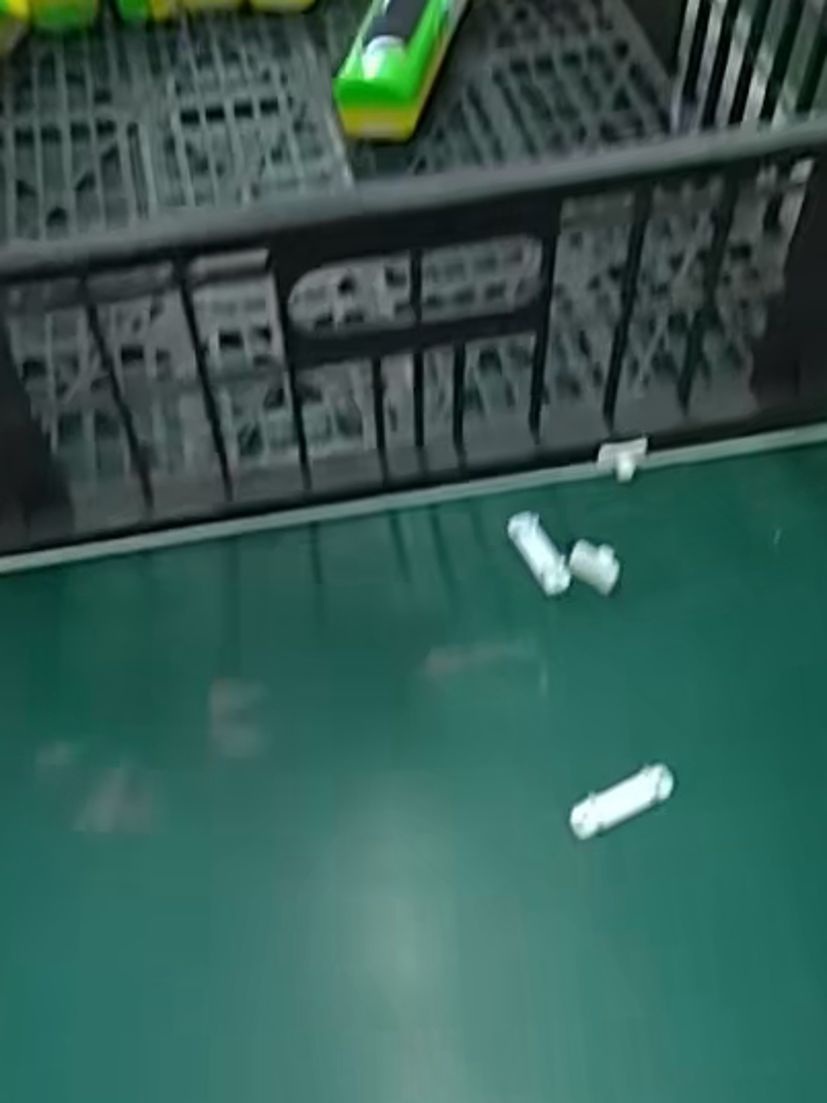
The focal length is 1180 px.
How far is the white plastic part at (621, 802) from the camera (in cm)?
40.3
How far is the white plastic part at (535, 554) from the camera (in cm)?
46.4
